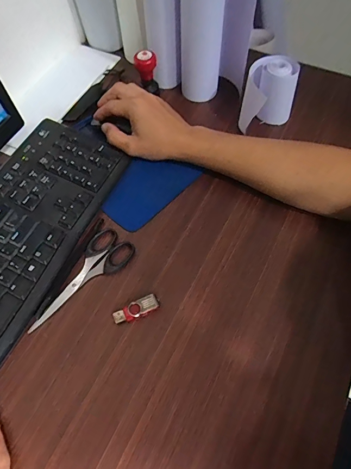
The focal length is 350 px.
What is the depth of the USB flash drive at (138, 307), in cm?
40.6
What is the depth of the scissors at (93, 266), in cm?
42.6
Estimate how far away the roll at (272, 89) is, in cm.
52.2
